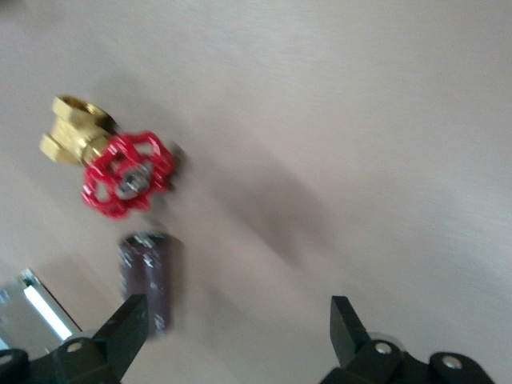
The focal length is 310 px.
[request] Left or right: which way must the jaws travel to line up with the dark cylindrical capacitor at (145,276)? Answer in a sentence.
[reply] Aligning the TCP with the dark cylindrical capacitor at (145,276) requires a shift to the left.
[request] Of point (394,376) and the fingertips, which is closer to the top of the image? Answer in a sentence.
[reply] The fingertips are closer to the top edge than point (394,376).
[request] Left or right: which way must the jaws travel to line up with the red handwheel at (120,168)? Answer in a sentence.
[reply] Aligning the TCP with the red handwheel at (120,168) requires a shift to the left.
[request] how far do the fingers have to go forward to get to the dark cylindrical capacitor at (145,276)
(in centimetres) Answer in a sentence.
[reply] The forward offset of the dark cylindrical capacitor at (145,276) from the gripper's fingertips along the gripper's pointing direction is 2.2 centimetres.
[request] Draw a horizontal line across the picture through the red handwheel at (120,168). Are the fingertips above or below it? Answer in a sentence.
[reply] In the picture, the fingertips are below the red handwheel at (120,168).
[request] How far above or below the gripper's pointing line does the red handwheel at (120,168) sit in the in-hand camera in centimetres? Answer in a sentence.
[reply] In the eye-in-hand camera, the up/down gap between the gripper's aim and the red handwheel at (120,168) is 7.6 centimetres up.
